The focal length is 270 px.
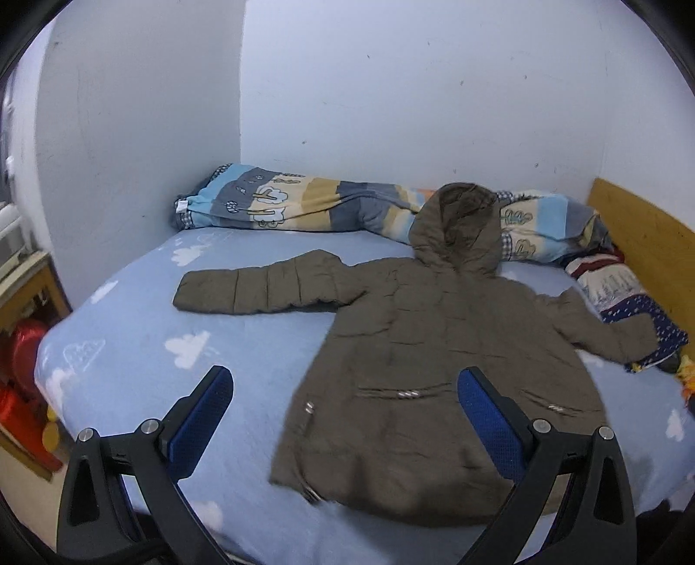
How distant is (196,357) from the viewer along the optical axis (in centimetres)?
40.2

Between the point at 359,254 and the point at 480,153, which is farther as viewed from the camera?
the point at 480,153

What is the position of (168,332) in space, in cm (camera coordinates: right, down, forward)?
(-35.0, 8.2, 43.8)

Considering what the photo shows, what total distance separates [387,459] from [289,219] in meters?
0.75

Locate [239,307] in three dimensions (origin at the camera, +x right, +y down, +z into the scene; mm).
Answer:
(-210, 32, 498)

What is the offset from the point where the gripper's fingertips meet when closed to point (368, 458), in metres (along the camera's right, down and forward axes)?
(0.025, 0.154, 0.129)

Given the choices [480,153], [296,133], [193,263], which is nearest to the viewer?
[193,263]

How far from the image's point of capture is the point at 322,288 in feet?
1.65

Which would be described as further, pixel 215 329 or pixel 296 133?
pixel 296 133

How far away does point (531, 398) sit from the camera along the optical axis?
0.31 metres

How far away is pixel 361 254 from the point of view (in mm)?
745

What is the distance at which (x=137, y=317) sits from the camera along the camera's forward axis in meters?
0.46

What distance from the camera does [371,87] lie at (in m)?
0.94

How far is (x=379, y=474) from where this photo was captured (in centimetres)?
24.4

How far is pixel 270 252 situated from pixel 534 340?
2.252ft

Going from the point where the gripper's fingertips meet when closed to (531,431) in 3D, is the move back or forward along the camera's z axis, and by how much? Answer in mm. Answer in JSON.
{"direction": "back", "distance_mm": 71}

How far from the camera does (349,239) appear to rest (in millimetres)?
823

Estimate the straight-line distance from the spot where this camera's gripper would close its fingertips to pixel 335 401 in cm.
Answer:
21.6

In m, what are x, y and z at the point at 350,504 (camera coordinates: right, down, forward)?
(0.005, 0.227, 0.218)

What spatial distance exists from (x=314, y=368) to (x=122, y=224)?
0.76 m

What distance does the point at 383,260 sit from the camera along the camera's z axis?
666 millimetres

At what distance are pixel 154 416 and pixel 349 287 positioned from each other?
0.41 m

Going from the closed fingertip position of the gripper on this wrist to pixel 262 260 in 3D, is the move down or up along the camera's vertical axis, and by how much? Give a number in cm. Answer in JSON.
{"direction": "up", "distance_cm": 11.7}

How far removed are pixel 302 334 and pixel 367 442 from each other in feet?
0.77

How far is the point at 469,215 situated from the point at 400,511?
0.73 meters

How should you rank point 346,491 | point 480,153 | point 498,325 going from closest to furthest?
1. point 346,491
2. point 498,325
3. point 480,153

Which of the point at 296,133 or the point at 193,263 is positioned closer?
the point at 193,263
